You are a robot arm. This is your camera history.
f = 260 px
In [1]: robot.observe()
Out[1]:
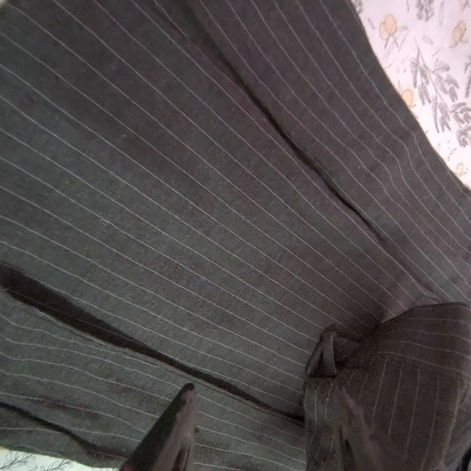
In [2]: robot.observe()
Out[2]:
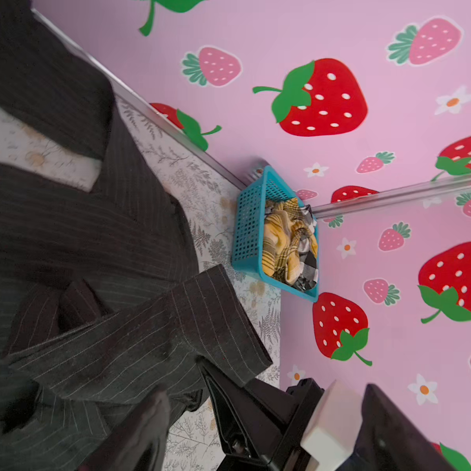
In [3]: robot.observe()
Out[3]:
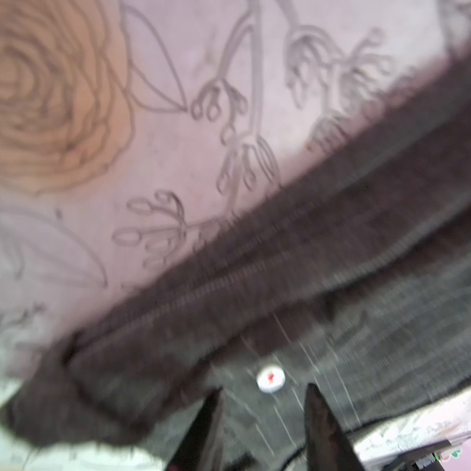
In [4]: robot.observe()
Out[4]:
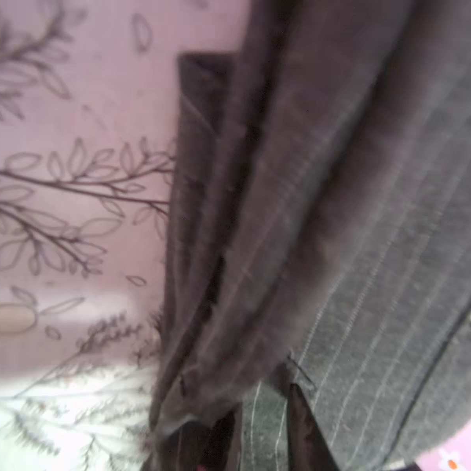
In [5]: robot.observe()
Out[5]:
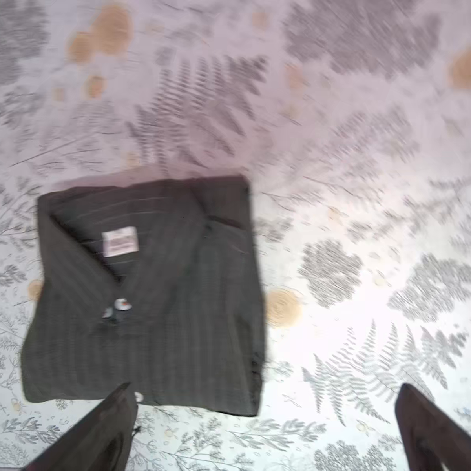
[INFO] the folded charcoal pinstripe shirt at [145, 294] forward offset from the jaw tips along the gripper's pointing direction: 0.134 m
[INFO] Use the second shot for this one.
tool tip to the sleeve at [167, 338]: 0.140 m
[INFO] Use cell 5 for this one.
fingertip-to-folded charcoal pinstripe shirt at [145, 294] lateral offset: 0.106 m to the left
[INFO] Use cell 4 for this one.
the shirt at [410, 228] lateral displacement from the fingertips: 0.040 m to the right
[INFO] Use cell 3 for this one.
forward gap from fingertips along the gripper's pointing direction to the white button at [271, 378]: 0.007 m
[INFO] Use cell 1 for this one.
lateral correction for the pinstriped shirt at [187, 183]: left
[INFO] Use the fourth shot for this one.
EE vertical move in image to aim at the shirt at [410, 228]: up
